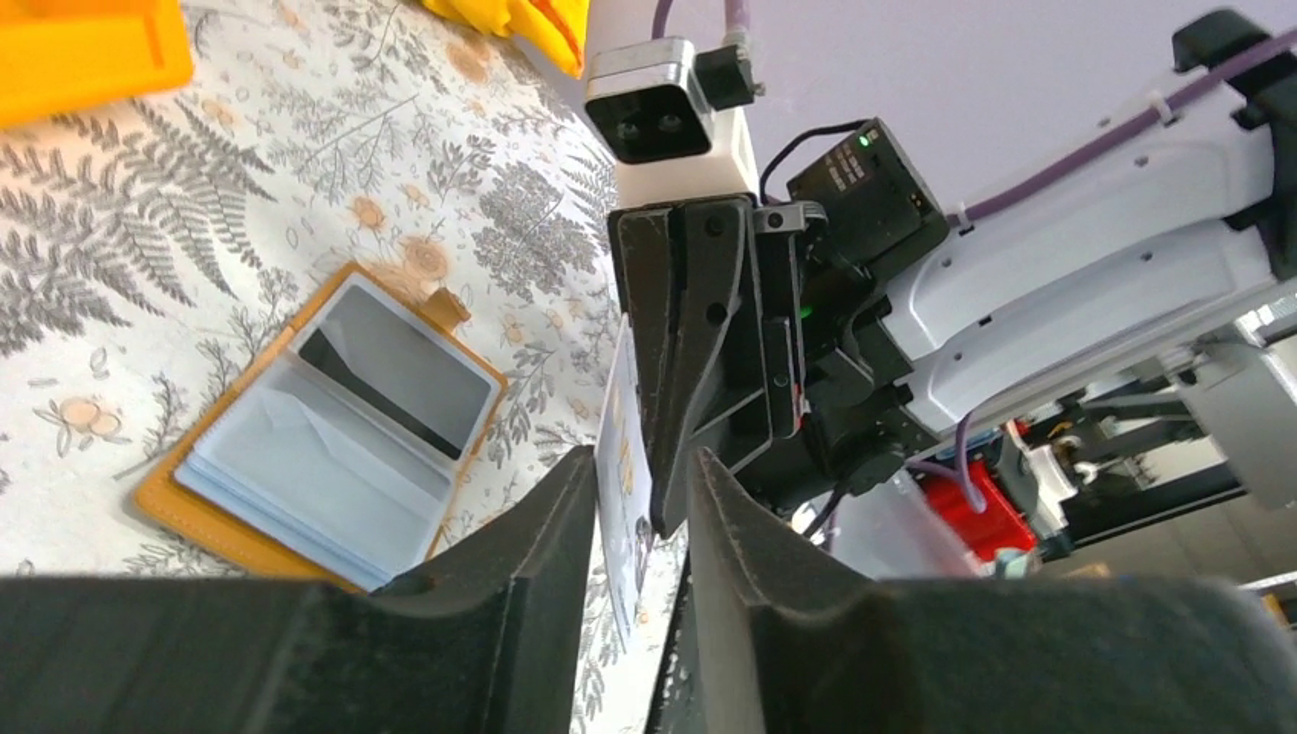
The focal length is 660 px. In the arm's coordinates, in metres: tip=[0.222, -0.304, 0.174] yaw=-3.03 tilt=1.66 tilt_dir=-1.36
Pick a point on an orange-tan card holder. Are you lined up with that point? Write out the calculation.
Orange-tan card holder: pixel (329, 436)
Spot straight below the gripper: (307, 671)
Gap right in the image ≈ -0.030 m (as if seen from straight overhead; perspective puts the point's pixel right of the landing spot)
Gap up in the image ≈ 0.082 m
Image right, in the arm's axes = (cos(yaw), sin(yaw)) = (cos(-3.03), sin(-3.03)) = (-0.994, -0.111)
Image up, in the arm's axes = (-sin(yaw), cos(yaw)) = (0.111, -0.994)
Move = gap right · image right + gap up · image up = -0.030 · (-0.994, -0.111) + 0.082 · (0.111, -0.994) = (0.039, -0.078) m
Goal = tip + move = (0.222, -0.304) + (0.039, -0.078) = (0.261, -0.382) m
Length of the move = √(0.039² + (-0.078)²) = 0.087 m
Lined up (within 0.02 m)? 0.087 ≥ 0.02, so no
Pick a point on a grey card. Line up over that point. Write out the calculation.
Grey card: pixel (395, 367)
Spot straight below the gripper: (307, 671)
Gap right in the image ≈ -0.017 m (as if seen from straight overhead; perspective puts the point's pixel right of the landing spot)
Gap up in the image ≈ 0.134 m
Image right, in the arm's axes = (cos(yaw), sin(yaw)) = (cos(-3.03), sin(-3.03)) = (-0.994, -0.111)
Image up, in the arm's axes = (-sin(yaw), cos(yaw)) = (0.111, -0.994)
Move = gap right · image right + gap up · image up = -0.017 · (-0.994, -0.111) + 0.134 · (0.111, -0.994) = (0.032, -0.131) m
Goal = tip + move = (0.222, -0.304) + (0.032, -0.131) = (0.254, -0.435) m
Length of the move = √(0.032² + (-0.131)²) = 0.135 m
Lined up before moving (within 0.02 m)? 0.135 ≥ 0.02, so no
